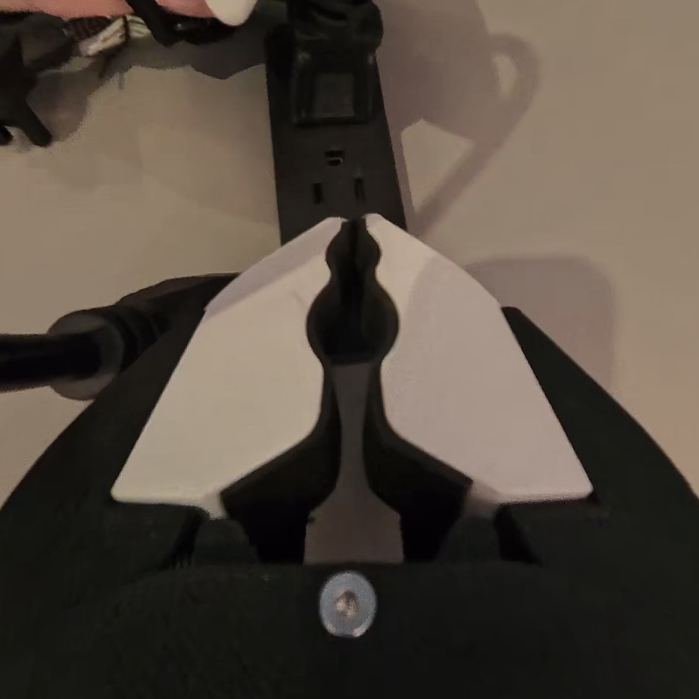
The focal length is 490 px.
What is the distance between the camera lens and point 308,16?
0.12 meters

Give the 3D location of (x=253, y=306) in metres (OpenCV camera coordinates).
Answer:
(-0.020, -0.010, 0.100)

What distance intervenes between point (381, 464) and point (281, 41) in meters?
0.15

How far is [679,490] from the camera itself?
0.07m

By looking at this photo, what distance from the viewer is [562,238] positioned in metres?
0.15

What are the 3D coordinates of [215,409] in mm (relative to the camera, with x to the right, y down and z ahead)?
(-21, 8, 80)

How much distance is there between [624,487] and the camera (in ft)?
0.23

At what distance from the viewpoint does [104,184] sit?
0.19m

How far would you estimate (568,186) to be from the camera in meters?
0.16

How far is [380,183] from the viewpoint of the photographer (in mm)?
143

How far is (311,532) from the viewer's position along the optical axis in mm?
159

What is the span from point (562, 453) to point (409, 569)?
29 mm

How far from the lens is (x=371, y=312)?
106 mm

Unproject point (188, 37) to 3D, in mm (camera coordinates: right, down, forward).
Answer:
(-62, -119, 169)

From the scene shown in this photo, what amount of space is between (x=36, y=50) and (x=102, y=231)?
7.6cm
